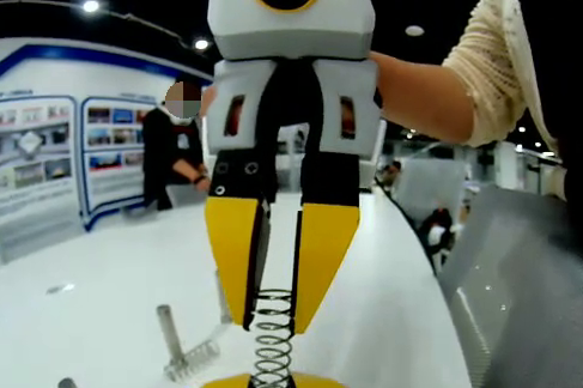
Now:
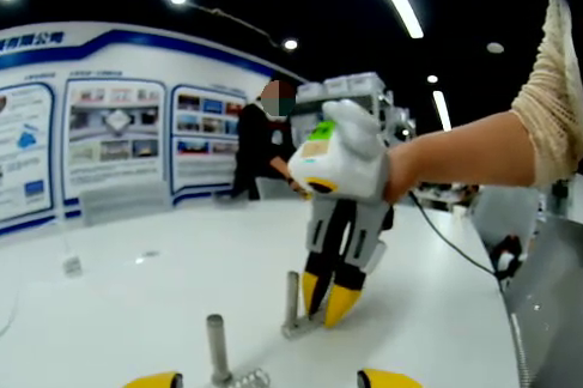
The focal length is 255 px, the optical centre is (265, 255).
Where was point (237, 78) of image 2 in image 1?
[146, 84]
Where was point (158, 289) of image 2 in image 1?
[55, 331]
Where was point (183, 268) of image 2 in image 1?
[81, 302]
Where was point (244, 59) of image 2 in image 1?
[153, 63]
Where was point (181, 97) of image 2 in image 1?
[91, 110]
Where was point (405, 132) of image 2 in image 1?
hidden
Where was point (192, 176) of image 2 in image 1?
[106, 192]
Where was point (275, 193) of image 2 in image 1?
[187, 199]
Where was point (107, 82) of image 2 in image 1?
[18, 102]
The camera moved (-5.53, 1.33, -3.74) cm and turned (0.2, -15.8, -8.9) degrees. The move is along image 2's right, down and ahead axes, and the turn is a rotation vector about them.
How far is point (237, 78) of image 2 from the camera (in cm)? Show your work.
Match in image 1: (146, 84)
Lens distortion: too large to triangulate
Depth by eye ≈ 231.5 cm
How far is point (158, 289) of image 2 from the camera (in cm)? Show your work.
Match in image 1: (55, 331)
Lens distortion: too large to triangulate
Depth by eye ≈ 33.0 cm
